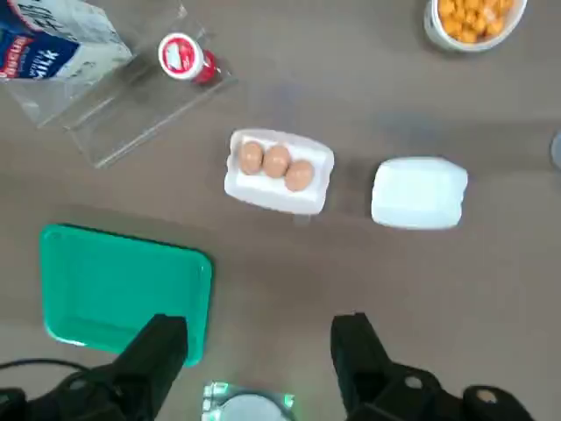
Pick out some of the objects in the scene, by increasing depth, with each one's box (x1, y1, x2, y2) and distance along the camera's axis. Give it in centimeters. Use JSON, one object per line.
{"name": "white plastic lid", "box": [158, 32, 204, 80], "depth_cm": 45.7}
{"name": "white snack bowl", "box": [424, 0, 527, 53], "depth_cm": 47.2}
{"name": "brown egg", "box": [263, 145, 291, 178], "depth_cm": 55.0}
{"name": "brown egg", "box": [285, 160, 314, 192], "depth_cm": 55.5}
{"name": "brown egg", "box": [238, 141, 264, 175], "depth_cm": 55.7}
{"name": "white snack bowl", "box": [371, 157, 468, 230], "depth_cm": 55.9}
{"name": "white egg tray", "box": [224, 129, 334, 215], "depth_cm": 58.4}
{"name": "clear plastic tray", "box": [5, 0, 234, 168], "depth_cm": 59.3}
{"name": "green plastic tray", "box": [40, 225, 213, 366], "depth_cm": 69.3}

